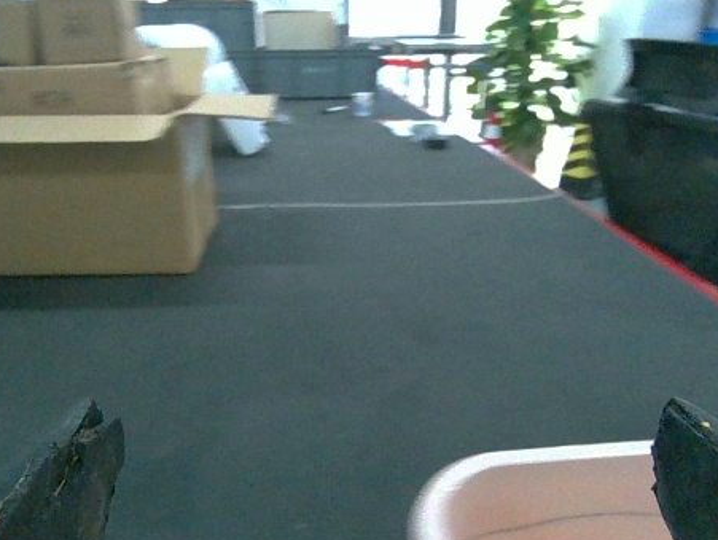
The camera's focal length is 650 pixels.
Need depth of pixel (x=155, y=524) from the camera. 51.7 centimetres
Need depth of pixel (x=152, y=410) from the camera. 66.7 centimetres
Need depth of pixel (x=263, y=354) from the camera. 78.3 centimetres
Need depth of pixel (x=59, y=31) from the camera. 90.4 centimetres
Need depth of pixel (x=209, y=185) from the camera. 116.7 centimetres
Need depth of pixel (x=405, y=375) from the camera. 74.6 centimetres
